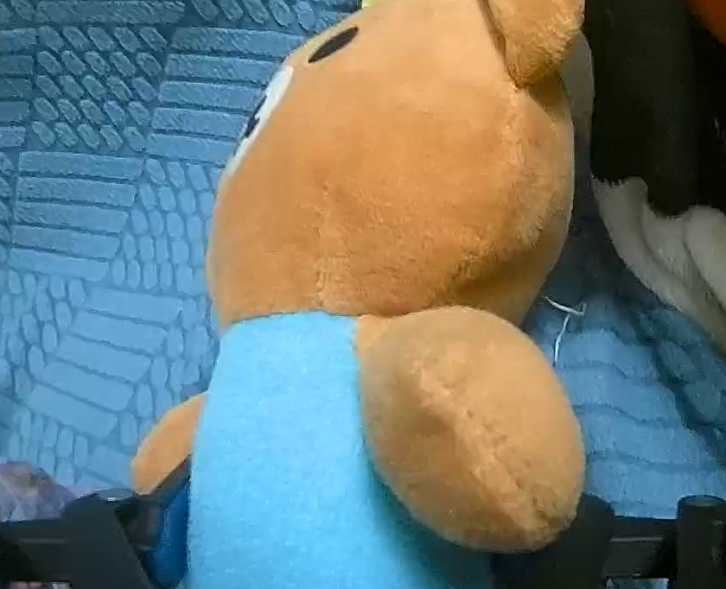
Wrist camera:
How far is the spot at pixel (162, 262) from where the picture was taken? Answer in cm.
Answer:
I'd estimate 28.0 cm.
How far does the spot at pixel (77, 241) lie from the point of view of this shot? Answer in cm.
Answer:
Depth: 30.5 cm.
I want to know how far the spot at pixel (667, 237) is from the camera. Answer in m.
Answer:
Close to 0.167 m.
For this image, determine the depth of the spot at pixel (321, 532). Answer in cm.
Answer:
The camera is 9.2 cm from the spot at pixel (321, 532).
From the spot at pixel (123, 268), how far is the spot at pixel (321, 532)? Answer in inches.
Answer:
About 9.1 in.
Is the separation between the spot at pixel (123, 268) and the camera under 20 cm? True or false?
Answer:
False
